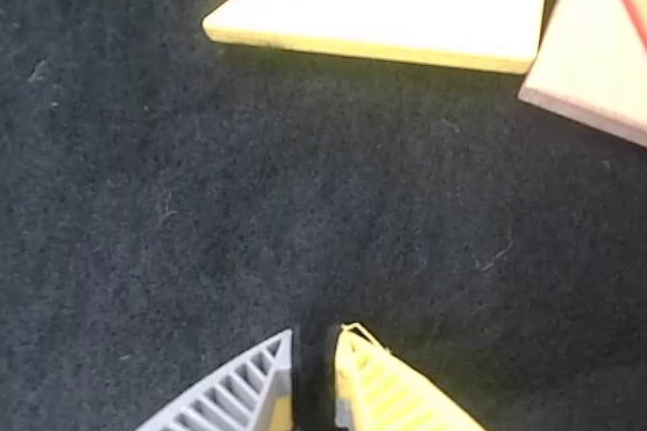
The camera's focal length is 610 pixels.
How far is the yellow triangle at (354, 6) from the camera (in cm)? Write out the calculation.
True size ≈ 6.5 cm
Edge pixels: (219, 6), (543, 6)
Apparent size = 543 - 219 = 324 px
Depth = focal length × true size / apparent size = 610 × 6.5 / 324 = 12.2 cm
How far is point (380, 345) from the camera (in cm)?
12.8
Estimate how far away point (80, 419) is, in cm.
13.2
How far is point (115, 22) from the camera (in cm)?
13.6
